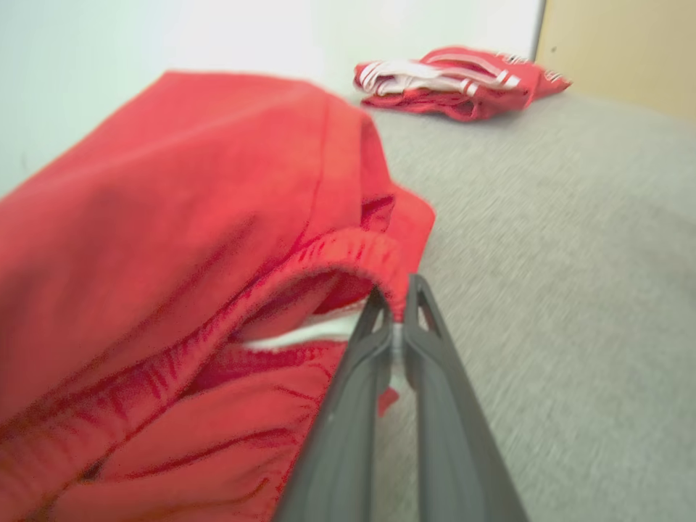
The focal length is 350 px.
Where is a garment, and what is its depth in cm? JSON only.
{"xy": [470, 84], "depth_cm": 30.2}
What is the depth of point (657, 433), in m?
0.128
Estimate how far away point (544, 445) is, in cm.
12.0
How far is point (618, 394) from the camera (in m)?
0.137
